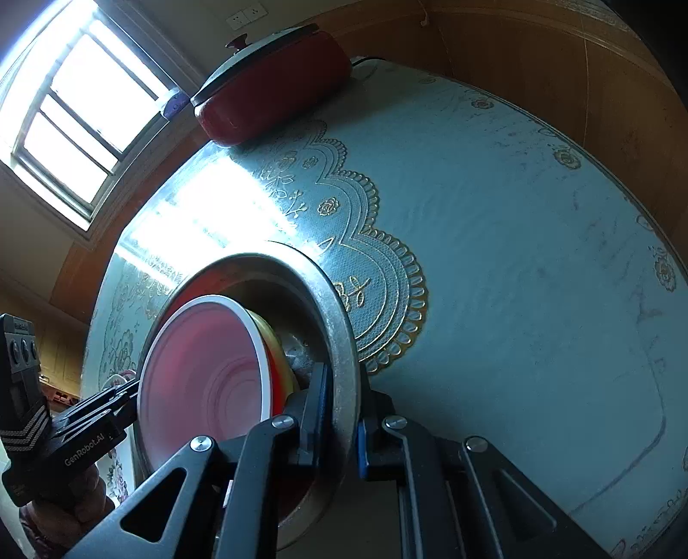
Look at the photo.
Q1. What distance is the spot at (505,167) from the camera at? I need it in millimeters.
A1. 157 millimeters

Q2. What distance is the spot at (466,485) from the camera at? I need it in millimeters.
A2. 54 millimeters

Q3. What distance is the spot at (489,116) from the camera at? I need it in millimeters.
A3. 188 millimeters

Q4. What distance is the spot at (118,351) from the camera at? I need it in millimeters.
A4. 315 millimeters

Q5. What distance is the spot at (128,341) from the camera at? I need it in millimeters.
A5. 307 millimeters

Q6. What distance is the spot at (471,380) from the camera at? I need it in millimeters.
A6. 117 millimeters

